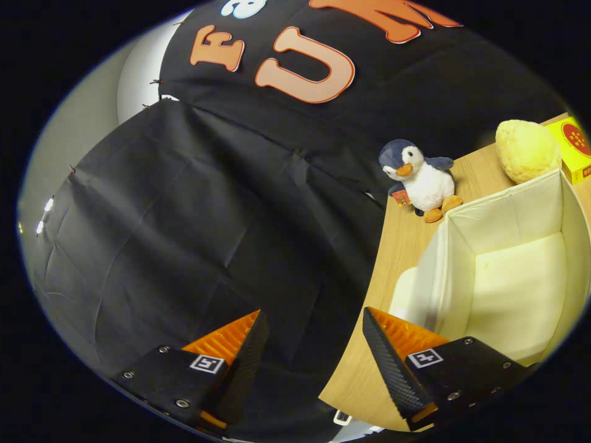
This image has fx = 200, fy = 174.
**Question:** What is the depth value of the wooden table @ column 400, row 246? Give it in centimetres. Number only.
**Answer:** 49.6

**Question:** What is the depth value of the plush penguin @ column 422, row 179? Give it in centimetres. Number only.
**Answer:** 36.9

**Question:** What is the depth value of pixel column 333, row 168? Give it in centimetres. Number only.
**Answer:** 80.5

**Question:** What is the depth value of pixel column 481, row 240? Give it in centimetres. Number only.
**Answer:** 20.9

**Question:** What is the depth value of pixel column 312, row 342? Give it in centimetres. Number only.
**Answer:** 62.1

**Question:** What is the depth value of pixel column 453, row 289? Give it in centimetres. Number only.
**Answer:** 16.7

